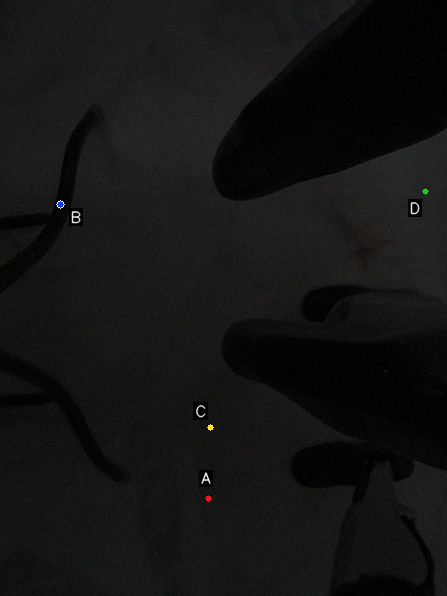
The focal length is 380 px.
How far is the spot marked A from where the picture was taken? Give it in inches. Along the camera's viewing axis, the spot marked A is 25.5 inches out.
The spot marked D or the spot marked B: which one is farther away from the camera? In terms of distance to the camera, between the spot marked D and the spot marked B the larger belongs to the spot marked D.
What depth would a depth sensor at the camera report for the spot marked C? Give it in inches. The depth of the spot marked C is 25.3 inches.
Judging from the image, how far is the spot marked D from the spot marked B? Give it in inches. Going straight from the spot marked D to the spot marked B covers 21.9 inches.
